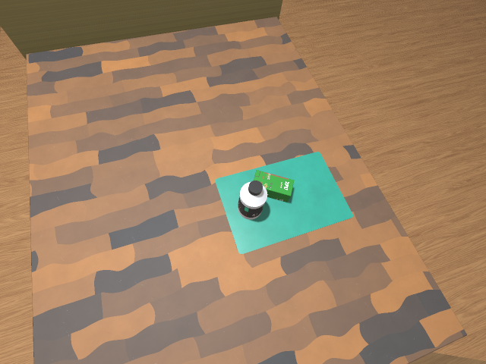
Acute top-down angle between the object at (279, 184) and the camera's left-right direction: 15°
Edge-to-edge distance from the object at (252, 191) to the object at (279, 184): 10 millimetres
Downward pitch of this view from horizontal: 64°
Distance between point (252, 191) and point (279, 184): 127 millimetres
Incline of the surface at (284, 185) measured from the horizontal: 0°
